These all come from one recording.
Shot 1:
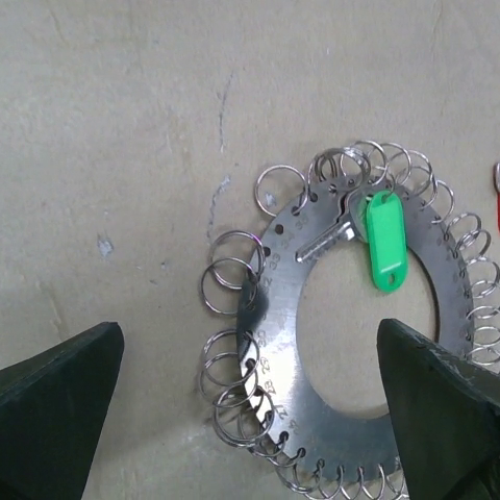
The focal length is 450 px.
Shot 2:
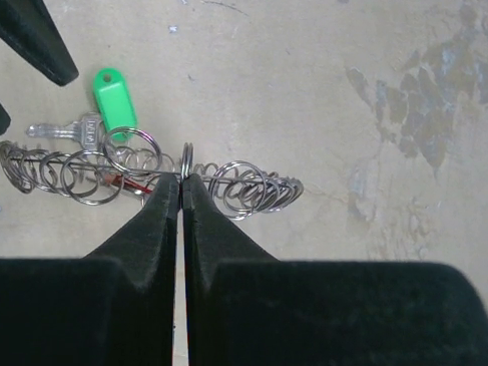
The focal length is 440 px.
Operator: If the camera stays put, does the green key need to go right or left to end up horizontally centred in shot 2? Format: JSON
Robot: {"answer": "right"}
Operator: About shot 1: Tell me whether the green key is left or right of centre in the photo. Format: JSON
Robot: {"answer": "right"}
